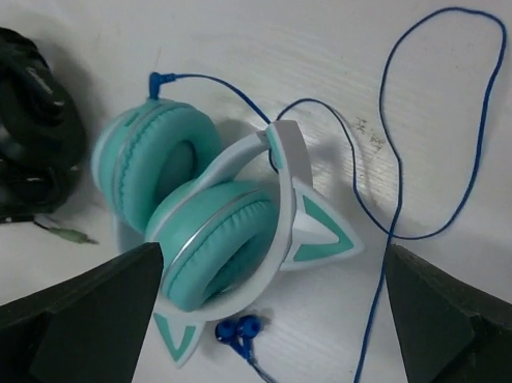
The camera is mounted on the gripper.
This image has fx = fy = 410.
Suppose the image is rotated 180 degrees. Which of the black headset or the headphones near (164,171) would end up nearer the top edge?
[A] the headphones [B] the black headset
[A] the headphones
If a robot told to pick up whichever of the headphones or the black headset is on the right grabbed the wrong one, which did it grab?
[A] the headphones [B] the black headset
[B] the black headset
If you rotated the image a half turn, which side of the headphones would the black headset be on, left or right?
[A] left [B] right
[B] right
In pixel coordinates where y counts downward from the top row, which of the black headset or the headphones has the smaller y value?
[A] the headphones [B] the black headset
[B] the black headset
